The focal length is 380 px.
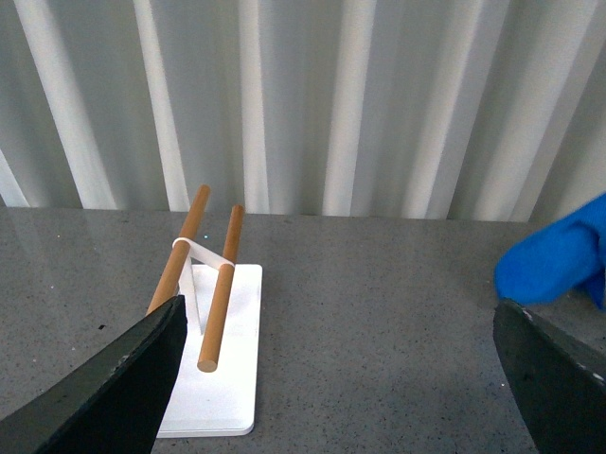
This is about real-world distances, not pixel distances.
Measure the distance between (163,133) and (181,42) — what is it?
14.1 cm

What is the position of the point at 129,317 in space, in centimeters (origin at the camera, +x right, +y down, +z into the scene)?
(-21.3, 10.4, 46.2)

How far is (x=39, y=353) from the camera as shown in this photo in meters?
0.410

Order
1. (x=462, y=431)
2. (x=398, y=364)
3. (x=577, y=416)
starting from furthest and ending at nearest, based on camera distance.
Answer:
(x=398, y=364)
(x=462, y=431)
(x=577, y=416)

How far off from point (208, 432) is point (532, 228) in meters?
0.651

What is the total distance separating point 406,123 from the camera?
0.635 meters

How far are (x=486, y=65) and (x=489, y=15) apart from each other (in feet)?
0.230

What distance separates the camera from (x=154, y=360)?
8.2 centimetres

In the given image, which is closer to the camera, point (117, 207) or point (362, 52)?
point (362, 52)

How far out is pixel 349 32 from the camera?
52.5cm

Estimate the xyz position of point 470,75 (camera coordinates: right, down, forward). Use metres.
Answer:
(0.251, -0.237, 0.563)

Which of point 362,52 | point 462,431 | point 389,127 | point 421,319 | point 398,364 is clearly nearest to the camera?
point 462,431

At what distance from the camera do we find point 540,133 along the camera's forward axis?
611 millimetres

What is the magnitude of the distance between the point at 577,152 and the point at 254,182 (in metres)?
0.580

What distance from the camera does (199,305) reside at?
0.477 m

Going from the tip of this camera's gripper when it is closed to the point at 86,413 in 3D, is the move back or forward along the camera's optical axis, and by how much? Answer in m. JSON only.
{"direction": "back", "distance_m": 0.040}

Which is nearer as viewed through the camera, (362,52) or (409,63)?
(362,52)

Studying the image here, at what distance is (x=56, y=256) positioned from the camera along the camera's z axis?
1.829 feet

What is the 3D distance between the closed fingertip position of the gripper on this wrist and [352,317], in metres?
0.391

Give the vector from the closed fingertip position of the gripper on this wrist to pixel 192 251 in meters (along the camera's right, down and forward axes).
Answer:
(-0.115, -0.004, 0.263)

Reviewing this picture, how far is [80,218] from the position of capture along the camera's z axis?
25.78 inches

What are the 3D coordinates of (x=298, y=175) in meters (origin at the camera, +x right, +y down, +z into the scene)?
(-0.007, -0.102, 0.673)

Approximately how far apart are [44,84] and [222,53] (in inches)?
10.57

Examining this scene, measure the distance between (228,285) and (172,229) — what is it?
323mm

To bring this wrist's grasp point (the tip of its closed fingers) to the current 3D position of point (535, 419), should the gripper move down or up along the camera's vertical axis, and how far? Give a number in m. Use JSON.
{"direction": "down", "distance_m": 0.021}

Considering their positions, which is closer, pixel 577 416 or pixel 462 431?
pixel 577 416

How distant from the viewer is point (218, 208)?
2.341 feet
